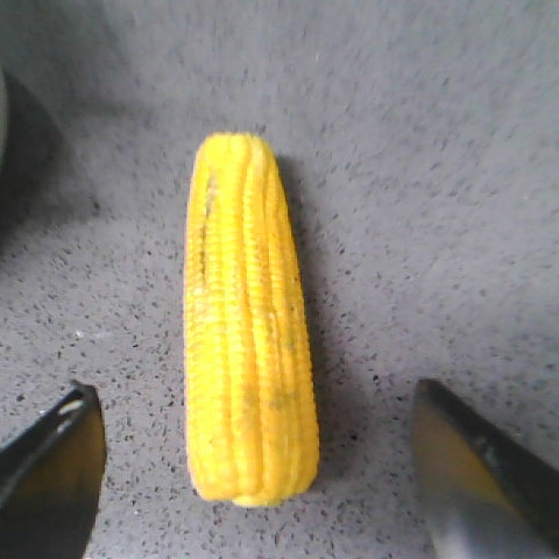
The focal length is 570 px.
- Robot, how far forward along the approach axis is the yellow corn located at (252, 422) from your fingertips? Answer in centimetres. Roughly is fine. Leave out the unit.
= 7
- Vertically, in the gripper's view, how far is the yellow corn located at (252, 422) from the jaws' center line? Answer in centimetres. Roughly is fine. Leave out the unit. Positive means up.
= -5
